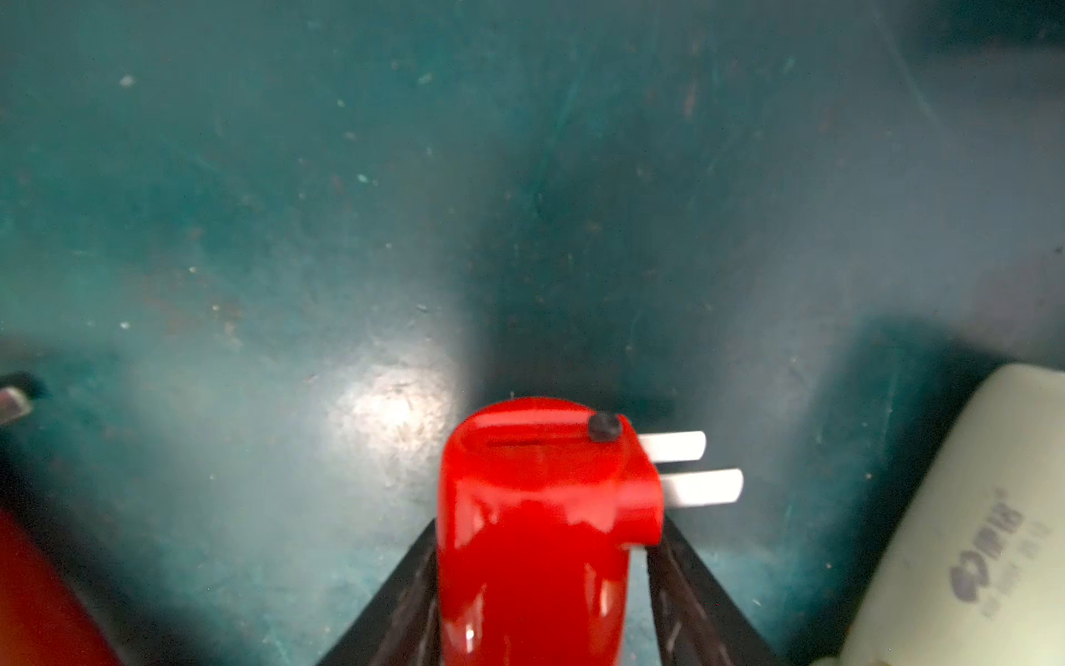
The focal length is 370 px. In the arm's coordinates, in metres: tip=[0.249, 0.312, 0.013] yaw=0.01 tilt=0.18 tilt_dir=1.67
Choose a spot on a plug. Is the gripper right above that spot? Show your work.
Plug: at (701, 489)
Going straight down, the gripper lands at: (546, 538)
Gap right in the image ≈ 0.038 m
Gap up in the image ≈ 0.015 m
Image right, in the arm's axes = (cos(yaw), sin(yaw)) = (cos(0.01), sin(0.01)) = (1.000, 0.010)
Image up, in the arm's axes = (-sin(yaw), cos(yaw)) = (-0.010, 1.000)
Move = gap right × image right + gap up × image up = 0.038 × (1.000, 0.010) + 0.015 × (-0.010, 1.000) = (0.038, 0.015) m
Goal = tip + move = (0.249, 0.312) + (0.038, 0.015) = (0.287, 0.327) m
Length of the move = √(0.038² + 0.015²) = 0.041 m
Lined up (within 0.02 m)? 0.041 ≥ 0.02, so no
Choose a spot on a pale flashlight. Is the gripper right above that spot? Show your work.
Pale flashlight: at (951, 547)
Going straight down, the gripper lands at: (546, 538)
Gap right in the image ≈ 0.082 m
Gap up in the image ≈ 0.013 m, ignoring height (the point only appears below the landing spot because of the viewpoint)
Image right, in the arm's axes = (cos(yaw), sin(yaw)) = (cos(0.01), sin(0.01)) = (1.000, 0.010)
Image up, in the arm's axes = (-sin(yaw), cos(yaw)) = (-0.010, 1.000)
Move = gap right × image right + gap up × image up = 0.082 × (1.000, 0.010) + 0.013 × (-0.010, 1.000) = (0.082, 0.014) m
Goal = tip + move = (0.249, 0.312) + (0.082, 0.014) = (0.331, 0.326) m
Length of the move = √(0.082² + 0.014²) = 0.083 m
Lined up (within 0.02 m)? 0.083 ≥ 0.02, so no
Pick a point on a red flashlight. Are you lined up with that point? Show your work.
Red flashlight: at (530, 519)
Going straight down, the gripper lands at: (546, 538)
Gap right in the image ≈ -0.003 m
Gap up in the image ≈ 0.027 m
Image right, in the arm's axes = (cos(yaw), sin(yaw)) = (cos(0.01), sin(0.01)) = (1.000, 0.010)
Image up, in the arm's axes = (-sin(yaw), cos(yaw)) = (-0.010, 1.000)
Move = gap right × image right + gap up × image up = -0.003 × (1.000, 0.010) + 0.027 × (-0.010, 1.000) = (-0.003, 0.027) m
Goal = tip + move = (0.249, 0.312) + (-0.003, 0.027) = (0.246, 0.339) m
Length of the move = √((-0.003)² + 0.027²) = 0.027 m
Lined up (within 0.02 m)? 0.027 ≥ 0.02, so no
